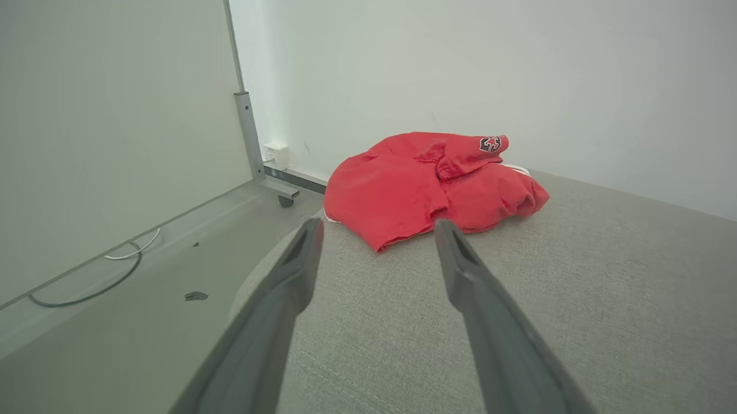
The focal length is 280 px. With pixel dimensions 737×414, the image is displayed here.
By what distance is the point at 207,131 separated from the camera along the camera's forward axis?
2.660 ft

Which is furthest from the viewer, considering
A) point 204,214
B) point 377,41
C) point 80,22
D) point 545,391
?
point 204,214

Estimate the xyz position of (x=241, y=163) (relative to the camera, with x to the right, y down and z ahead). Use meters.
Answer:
(-0.428, -0.187, 0.938)

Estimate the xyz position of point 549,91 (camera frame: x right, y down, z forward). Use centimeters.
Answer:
(39.7, -28.0, 59.6)

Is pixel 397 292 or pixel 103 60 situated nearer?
pixel 397 292

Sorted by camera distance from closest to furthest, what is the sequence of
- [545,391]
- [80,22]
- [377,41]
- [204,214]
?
[545,391], [80,22], [377,41], [204,214]

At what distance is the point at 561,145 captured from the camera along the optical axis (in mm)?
629

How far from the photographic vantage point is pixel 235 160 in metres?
0.92

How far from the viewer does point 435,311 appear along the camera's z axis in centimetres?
26.4

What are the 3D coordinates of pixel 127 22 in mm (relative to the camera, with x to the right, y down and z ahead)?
(-529, -432, 577)

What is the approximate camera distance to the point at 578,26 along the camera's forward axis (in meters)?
0.53

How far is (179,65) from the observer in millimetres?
691

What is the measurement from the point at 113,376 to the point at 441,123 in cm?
94.8

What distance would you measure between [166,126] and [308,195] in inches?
21.12

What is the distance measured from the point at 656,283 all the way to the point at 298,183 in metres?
1.05

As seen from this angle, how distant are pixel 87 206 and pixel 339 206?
0.68 metres

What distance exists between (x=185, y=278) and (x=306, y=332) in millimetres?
683

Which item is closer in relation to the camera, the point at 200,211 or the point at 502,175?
the point at 502,175

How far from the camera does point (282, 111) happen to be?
1004 mm

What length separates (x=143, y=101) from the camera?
2.143 feet

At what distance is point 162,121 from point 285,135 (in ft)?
1.36

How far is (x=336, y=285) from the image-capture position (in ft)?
0.98

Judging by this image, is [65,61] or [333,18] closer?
[65,61]
